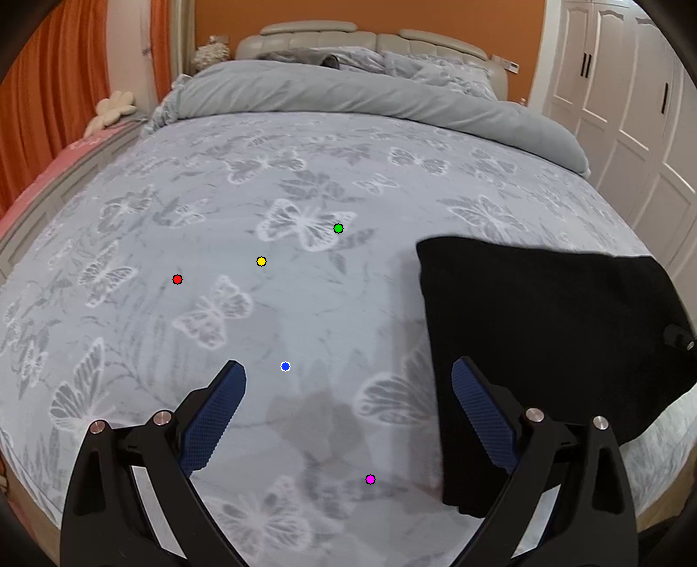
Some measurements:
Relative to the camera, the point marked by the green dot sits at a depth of 31.1 cm.
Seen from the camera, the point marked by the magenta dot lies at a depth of 14.1 cm.
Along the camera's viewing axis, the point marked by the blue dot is 19.4 cm out.
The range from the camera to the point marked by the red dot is 24.2 cm.
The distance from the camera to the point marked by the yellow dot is 26.7 cm.
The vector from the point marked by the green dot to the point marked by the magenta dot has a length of 25.8 cm.
